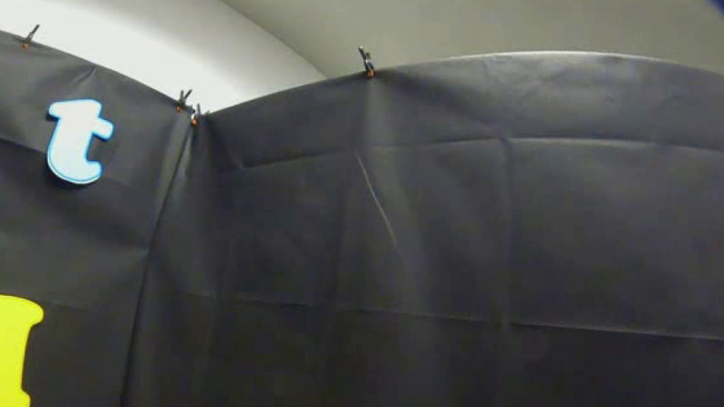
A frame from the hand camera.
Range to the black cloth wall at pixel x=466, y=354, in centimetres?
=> Approx. 61.0 cm.
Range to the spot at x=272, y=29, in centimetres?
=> Approx. 213.0 cm.
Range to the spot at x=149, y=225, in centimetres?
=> Approx. 99.5 cm.
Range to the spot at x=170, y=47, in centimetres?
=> Approx. 128.0 cm.
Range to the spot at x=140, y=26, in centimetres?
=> Approx. 118.8 cm.
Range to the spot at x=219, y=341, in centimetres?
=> Approx. 78.6 cm.
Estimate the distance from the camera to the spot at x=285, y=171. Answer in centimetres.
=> Approx. 93.4 cm.
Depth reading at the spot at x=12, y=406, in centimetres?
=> Approx. 54.1 cm.
